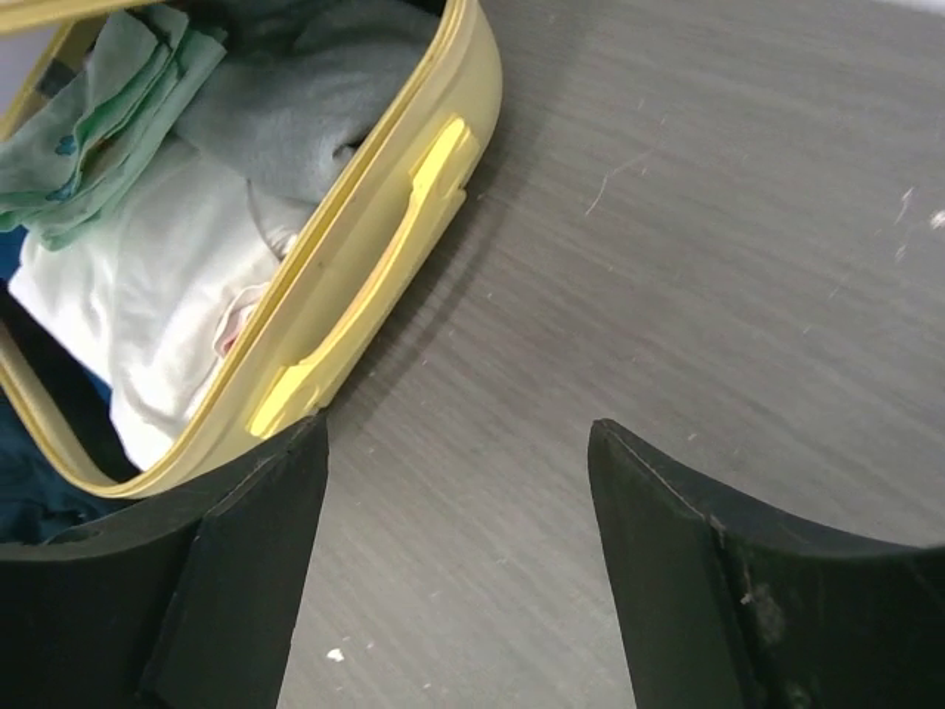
Horizontal direction the luggage at [381, 217] must be moved in the image to align with the gripper: right.
Shifting the luggage at [381, 217] onto where the yellow handle at [440, 176] is means going, along the camera's axes, 3 centimetres right, 2 centimetres up and 0 centimetres forward.
